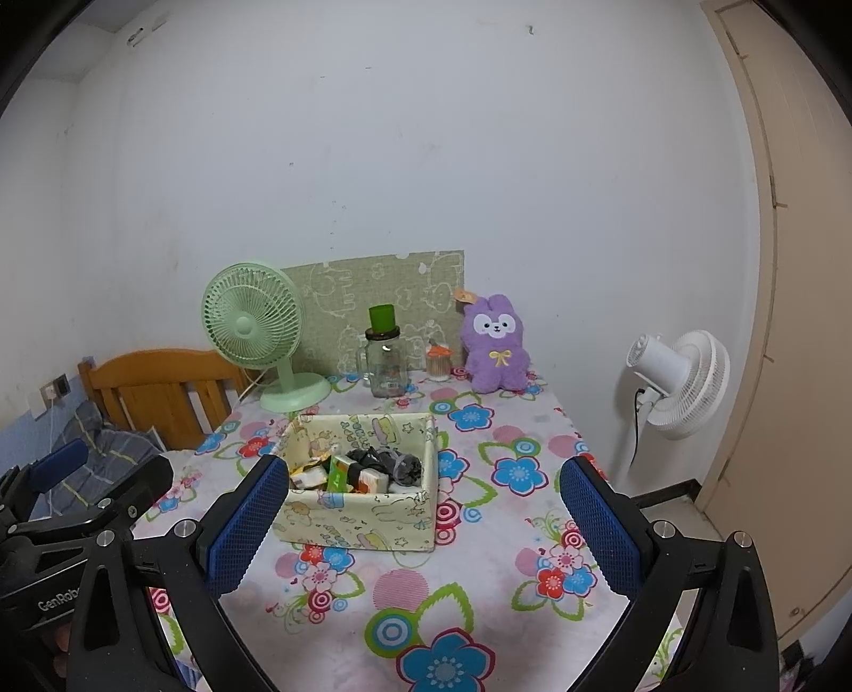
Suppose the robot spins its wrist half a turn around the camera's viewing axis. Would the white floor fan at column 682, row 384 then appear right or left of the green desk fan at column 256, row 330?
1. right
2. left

2. left

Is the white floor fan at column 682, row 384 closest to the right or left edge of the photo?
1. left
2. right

2. right

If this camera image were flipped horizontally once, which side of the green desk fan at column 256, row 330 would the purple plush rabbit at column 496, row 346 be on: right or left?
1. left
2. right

1. left

